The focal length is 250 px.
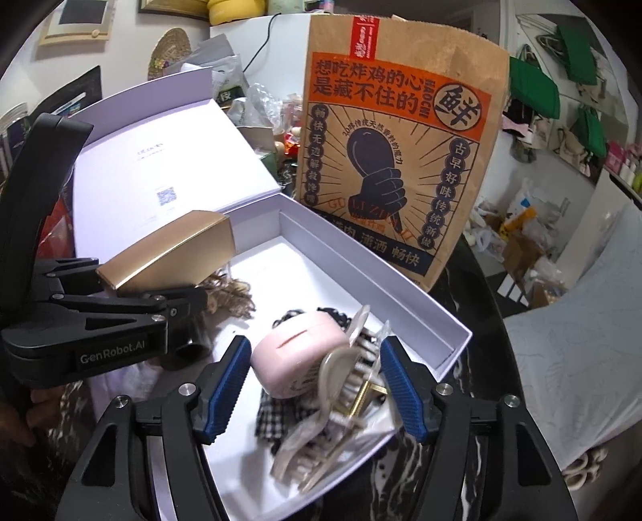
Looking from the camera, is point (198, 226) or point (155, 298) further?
point (198, 226)

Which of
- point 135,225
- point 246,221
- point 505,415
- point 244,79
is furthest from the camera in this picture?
point 244,79

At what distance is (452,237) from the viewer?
0.176 meters

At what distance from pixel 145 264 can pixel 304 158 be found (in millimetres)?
157

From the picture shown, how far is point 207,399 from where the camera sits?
0.230ft

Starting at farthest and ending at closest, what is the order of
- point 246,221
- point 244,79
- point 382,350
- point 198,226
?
point 244,79, point 246,221, point 198,226, point 382,350

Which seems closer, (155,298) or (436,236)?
(155,298)

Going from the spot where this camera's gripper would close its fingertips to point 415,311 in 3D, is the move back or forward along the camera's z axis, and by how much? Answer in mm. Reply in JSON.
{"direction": "forward", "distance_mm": 38}

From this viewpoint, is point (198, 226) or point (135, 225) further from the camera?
point (135, 225)

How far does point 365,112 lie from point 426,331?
0.553ft

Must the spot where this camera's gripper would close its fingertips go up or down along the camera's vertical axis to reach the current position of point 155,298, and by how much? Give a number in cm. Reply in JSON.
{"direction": "up", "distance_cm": 2.2}

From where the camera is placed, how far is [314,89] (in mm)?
158

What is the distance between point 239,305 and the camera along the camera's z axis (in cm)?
19.5

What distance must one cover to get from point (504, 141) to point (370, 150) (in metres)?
1.840

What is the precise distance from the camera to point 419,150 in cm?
15.1

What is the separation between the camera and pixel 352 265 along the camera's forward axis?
20.3 centimetres

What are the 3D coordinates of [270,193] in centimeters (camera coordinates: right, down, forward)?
(-4.6, -8.2, 24.0)

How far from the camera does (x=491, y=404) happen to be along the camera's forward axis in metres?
0.065

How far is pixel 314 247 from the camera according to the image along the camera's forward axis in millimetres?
236

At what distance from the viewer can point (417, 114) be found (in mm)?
135

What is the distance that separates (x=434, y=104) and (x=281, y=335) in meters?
0.171

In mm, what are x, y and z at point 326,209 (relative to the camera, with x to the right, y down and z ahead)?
(10, -61, 227)

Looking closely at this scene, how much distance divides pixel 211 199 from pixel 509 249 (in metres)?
1.783

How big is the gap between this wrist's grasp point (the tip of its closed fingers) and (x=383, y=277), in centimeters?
7.9

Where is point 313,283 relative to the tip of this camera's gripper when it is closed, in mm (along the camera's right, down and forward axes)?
(-3, -27, 103)

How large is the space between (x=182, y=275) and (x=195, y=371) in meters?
0.076

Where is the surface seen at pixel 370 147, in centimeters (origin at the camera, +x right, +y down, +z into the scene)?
(4.2, -9.8, 17.1)
